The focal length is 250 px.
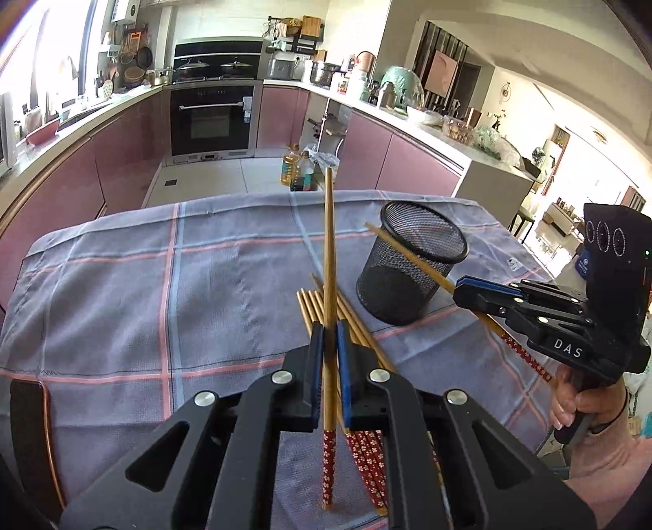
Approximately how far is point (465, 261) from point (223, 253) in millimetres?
345

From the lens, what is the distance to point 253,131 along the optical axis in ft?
6.687

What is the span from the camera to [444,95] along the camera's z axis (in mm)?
2879

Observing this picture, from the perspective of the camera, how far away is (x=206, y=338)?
0.626ft

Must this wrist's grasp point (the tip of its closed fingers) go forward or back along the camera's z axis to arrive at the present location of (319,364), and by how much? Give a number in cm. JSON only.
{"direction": "back", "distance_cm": 4.2}

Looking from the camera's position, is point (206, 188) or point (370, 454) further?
point (206, 188)

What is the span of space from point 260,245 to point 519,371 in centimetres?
35.6

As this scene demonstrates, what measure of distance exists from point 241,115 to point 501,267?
2288 mm

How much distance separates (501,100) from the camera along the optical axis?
120.66 inches

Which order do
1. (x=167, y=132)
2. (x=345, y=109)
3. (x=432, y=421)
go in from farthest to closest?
(x=167, y=132) > (x=345, y=109) > (x=432, y=421)

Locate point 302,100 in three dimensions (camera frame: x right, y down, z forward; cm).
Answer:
(-23.6, -144.1, 187.4)

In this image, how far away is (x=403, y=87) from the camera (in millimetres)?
1312

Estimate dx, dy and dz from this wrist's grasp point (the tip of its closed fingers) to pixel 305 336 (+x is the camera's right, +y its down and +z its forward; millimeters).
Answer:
(-21, 30, 87)

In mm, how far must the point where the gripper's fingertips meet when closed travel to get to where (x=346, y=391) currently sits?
57

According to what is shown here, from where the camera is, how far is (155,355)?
164mm

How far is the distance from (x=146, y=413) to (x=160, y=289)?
0.414 ft

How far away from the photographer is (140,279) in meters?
0.211

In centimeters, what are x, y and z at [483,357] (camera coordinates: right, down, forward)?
(17.5, 10.6, 23.0)

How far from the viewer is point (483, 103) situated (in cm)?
313.6

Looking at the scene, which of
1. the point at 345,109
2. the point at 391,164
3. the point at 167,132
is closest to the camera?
the point at 391,164

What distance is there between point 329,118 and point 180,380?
177.3cm

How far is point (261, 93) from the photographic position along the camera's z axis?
70.19 inches

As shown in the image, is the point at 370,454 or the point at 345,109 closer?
the point at 370,454

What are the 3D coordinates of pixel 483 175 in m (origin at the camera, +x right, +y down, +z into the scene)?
(0.523, -0.299, 0.697)

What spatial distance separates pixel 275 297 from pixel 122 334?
0.160 m

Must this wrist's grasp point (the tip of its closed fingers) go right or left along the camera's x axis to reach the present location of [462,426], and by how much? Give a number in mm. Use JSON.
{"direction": "right", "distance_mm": 38}

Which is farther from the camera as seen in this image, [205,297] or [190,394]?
[205,297]
